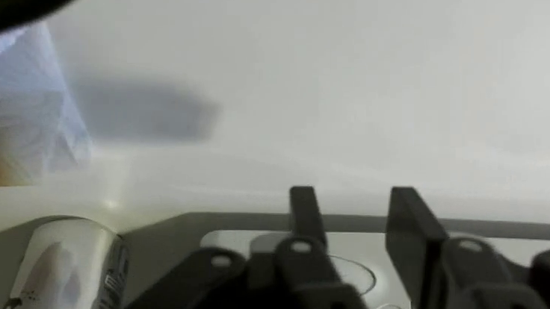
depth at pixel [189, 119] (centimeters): 24.5
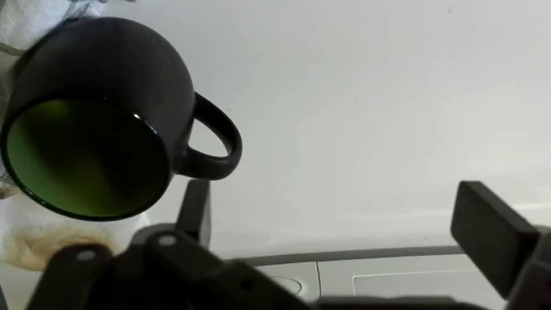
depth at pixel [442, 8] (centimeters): 30.7
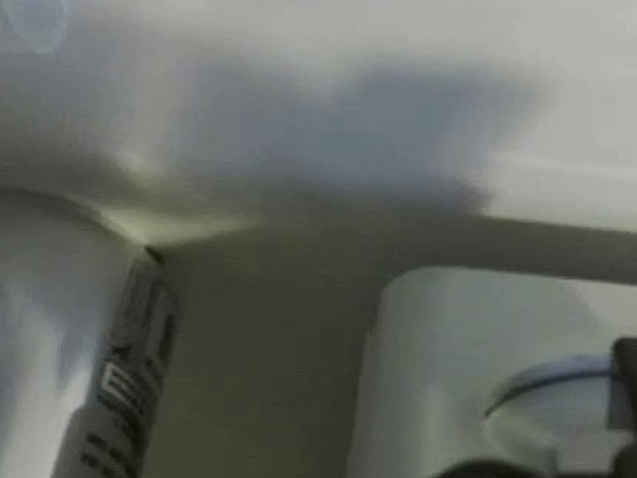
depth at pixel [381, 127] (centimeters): 19.2
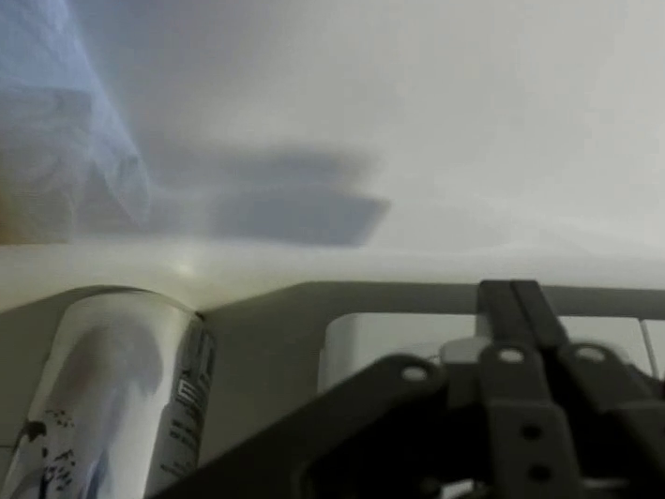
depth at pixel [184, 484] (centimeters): 9.5
